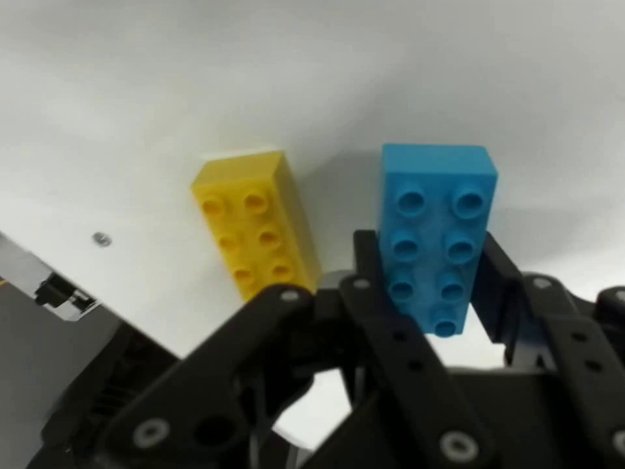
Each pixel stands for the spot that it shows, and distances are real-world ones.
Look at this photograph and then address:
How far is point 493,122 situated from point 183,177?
118 millimetres

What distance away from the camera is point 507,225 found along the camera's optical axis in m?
0.183

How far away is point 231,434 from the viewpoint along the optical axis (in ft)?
0.270

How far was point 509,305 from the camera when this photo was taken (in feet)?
0.442

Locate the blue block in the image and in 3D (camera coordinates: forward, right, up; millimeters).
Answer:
(437, 195), at (137, 36, 11)

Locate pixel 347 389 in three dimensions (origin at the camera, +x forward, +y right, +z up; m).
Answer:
(0.115, 0.008, -0.037)

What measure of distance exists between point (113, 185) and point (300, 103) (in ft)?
0.286

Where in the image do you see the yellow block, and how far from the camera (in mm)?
[256,221], 167 mm

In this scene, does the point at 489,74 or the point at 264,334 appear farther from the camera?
the point at 489,74

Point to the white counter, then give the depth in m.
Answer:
(79,111), 0.182 m

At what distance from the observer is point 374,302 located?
11.7cm

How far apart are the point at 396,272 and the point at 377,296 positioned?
0.033 meters

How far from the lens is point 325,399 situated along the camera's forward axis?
250 mm

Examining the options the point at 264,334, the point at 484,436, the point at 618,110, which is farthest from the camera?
the point at 618,110

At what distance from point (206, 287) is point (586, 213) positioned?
0.164 m

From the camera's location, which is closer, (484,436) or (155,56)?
(484,436)

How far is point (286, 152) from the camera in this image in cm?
17.9

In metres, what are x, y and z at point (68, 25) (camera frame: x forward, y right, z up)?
(0.163, -0.081, 0.069)

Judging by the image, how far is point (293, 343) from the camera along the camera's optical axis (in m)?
0.115

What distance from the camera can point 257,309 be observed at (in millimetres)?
114
